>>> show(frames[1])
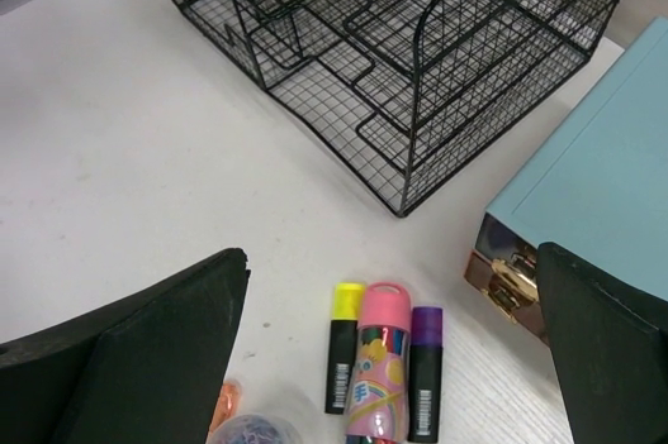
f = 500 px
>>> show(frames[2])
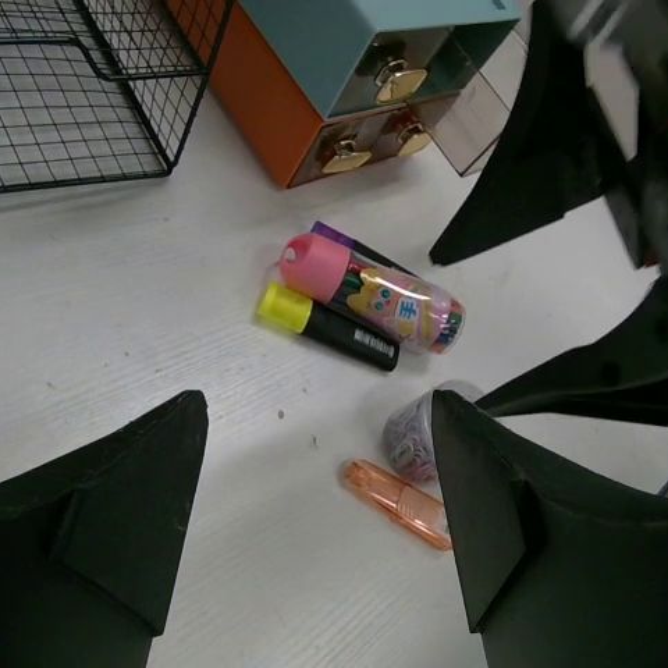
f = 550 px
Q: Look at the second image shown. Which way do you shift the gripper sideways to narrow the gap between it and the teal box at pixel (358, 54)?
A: right
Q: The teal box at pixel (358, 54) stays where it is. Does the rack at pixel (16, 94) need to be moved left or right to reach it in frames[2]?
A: right
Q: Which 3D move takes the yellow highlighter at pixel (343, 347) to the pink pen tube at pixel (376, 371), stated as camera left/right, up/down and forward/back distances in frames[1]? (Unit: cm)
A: 2.9 to the right, 0.7 down, 3.5 back
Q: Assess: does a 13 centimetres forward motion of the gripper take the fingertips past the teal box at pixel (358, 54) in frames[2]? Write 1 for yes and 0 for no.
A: 0
